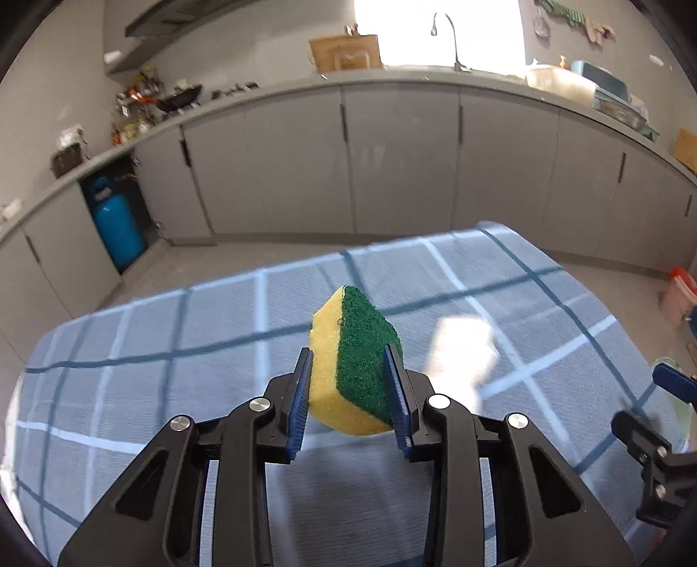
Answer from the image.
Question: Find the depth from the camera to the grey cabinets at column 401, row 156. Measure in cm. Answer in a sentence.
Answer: I'd estimate 92.3 centimetres.

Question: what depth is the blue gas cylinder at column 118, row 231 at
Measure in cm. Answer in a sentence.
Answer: The camera is 116.1 centimetres from the blue gas cylinder at column 118, row 231.

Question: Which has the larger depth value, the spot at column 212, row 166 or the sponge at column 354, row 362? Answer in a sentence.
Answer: The spot at column 212, row 166 is further.

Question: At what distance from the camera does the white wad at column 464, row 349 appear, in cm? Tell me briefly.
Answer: Estimated at 20.1 centimetres.

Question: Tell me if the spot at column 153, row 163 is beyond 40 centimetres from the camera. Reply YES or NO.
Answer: YES.

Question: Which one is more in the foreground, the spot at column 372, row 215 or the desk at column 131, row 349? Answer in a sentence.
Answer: The nearer one is the desk at column 131, row 349.

